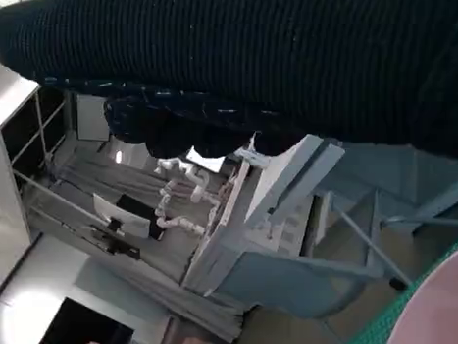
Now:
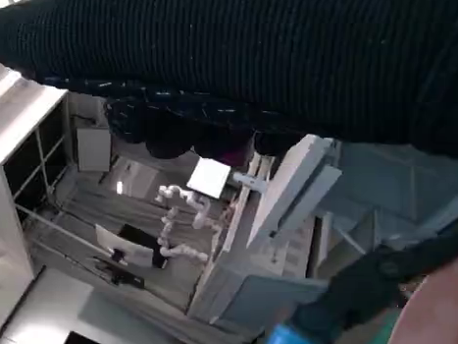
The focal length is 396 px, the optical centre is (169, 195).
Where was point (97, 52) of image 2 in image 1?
on the gripper
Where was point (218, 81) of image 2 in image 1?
on the gripper
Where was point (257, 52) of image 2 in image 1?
on the gripper
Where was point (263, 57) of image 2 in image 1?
on the gripper
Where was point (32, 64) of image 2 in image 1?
on the gripper
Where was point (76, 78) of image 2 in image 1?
on the gripper
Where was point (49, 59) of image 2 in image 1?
on the gripper
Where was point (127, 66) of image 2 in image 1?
on the gripper
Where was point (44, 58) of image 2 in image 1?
on the gripper
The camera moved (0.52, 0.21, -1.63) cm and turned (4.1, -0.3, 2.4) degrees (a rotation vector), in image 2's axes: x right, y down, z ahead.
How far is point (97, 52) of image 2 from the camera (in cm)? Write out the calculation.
Match in image 1: it moves with the camera, so can't triangulate
Depth ≈ 7.6 cm
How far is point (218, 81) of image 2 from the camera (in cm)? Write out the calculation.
Match in image 1: it moves with the camera, so can't triangulate
Depth ≈ 7.1 cm
